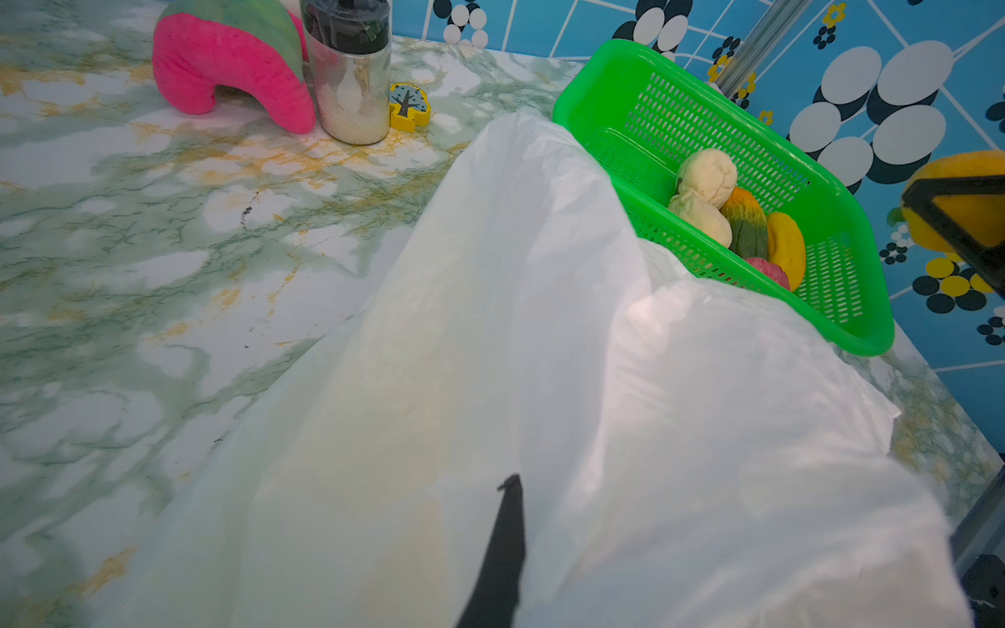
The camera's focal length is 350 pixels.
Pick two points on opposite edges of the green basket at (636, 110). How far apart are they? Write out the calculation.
Physical span ≈ 38.0 cm
Edges: (568, 86), (891, 312)
Apparent span = √((891 − 568)² + (312 − 86)²) = 394 px
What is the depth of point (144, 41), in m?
0.320
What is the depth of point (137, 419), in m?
0.204
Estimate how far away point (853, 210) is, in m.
0.433
